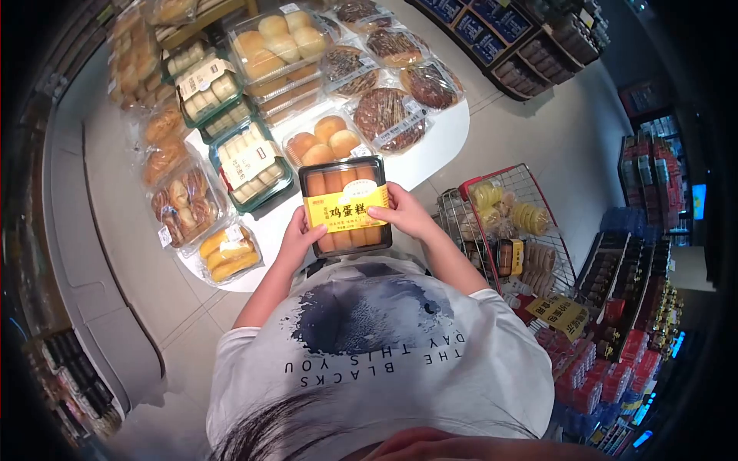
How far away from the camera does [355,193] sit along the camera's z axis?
1.180 feet

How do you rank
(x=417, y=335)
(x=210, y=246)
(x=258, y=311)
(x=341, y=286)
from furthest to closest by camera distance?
(x=210, y=246), (x=258, y=311), (x=341, y=286), (x=417, y=335)

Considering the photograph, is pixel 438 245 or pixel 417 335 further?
pixel 438 245

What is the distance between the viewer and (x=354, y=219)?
37.5 centimetres

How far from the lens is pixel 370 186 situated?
357mm

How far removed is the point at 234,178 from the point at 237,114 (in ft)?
0.612

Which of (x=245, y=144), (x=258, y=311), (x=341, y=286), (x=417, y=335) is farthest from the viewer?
(x=245, y=144)

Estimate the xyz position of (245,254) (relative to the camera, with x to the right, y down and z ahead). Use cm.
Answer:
(-31.2, 7.3, 57.7)

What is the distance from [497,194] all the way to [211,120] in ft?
3.188

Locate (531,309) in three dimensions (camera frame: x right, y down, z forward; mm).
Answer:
(696, 336, 742)

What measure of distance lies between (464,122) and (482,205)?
0.320m

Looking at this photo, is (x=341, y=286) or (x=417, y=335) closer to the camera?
(x=417, y=335)

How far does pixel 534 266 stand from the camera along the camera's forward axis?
0.758 metres

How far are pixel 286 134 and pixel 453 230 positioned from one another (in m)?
0.672

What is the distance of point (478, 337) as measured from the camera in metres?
0.216

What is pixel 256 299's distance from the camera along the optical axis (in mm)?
364

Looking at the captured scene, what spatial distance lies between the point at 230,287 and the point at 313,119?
544 mm

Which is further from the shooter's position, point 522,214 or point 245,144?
point 522,214

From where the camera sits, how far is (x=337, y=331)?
0.779 feet

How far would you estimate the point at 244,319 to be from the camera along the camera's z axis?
0.350 m

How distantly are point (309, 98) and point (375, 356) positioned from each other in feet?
2.235

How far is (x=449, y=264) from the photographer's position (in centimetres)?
36.4

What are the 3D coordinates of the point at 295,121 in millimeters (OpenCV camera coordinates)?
(-193, -312, 627)
